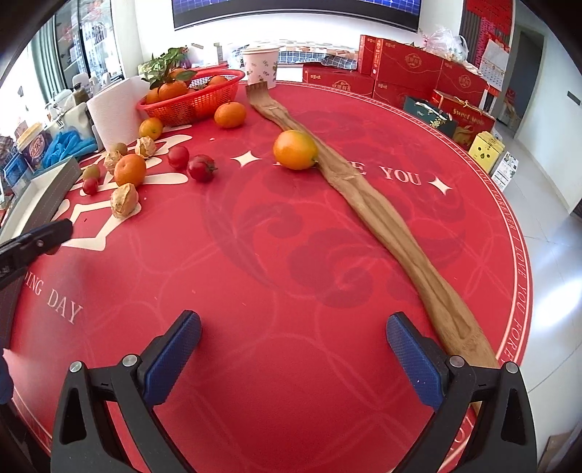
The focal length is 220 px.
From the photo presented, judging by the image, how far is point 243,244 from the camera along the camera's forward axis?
14.3 cm

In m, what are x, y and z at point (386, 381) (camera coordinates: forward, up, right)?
(0.095, -0.069, 0.048)

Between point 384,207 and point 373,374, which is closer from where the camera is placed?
point 373,374

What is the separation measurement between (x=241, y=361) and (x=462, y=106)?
5.124 feet

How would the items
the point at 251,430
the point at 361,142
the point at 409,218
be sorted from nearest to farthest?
1. the point at 251,430
2. the point at 409,218
3. the point at 361,142

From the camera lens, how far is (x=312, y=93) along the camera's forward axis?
0.32 m

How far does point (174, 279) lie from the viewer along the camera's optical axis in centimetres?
12.7

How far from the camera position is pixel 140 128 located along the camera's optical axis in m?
0.22

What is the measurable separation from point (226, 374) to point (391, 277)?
111mm

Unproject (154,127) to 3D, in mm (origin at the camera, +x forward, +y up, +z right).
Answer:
(218, 157, -180)

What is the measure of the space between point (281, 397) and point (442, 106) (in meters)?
1.46

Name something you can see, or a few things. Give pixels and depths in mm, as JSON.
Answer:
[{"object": "long wooden strip", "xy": [382, 225], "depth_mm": 143}]

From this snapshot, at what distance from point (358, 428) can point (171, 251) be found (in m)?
0.16

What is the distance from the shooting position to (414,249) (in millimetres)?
132

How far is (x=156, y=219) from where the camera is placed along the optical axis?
155mm

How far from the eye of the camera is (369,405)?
88 millimetres

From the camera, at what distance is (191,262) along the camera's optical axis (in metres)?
0.14
